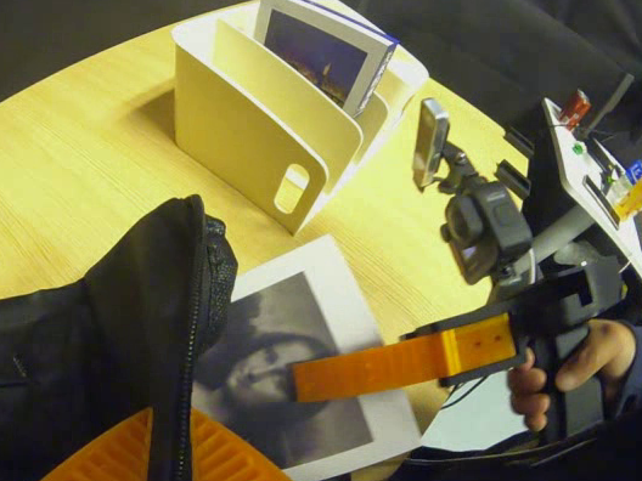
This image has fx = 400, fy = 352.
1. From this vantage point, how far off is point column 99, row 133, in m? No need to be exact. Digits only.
0.45
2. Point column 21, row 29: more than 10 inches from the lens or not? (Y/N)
Y
